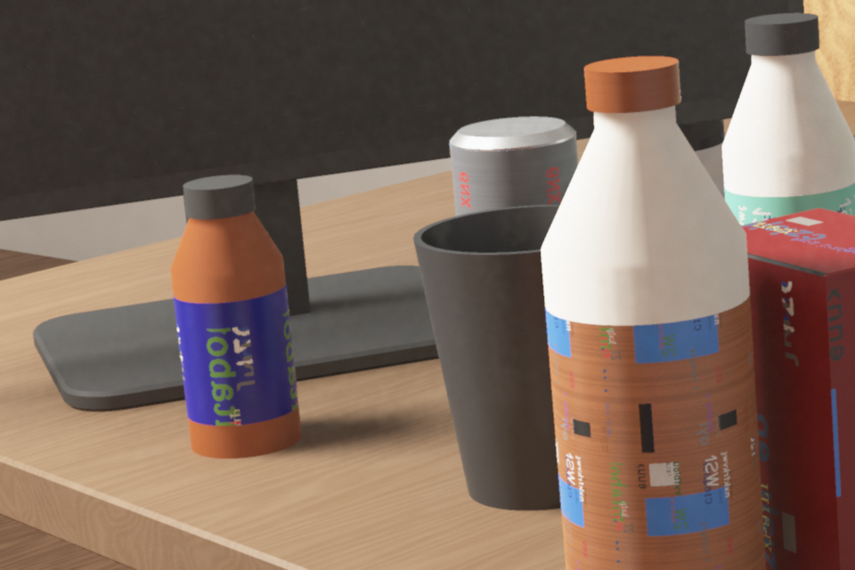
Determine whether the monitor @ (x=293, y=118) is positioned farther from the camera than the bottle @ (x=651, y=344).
yes
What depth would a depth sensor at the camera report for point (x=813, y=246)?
about 79.8 cm
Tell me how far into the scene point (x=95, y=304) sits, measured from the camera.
about 133.1 cm
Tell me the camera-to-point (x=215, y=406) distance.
about 102.4 cm
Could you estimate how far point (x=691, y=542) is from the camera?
about 76.2 cm
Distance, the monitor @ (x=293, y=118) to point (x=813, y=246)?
about 44.7 cm
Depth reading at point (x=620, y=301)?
about 74.4 cm
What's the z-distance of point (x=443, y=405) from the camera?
about 107.8 cm
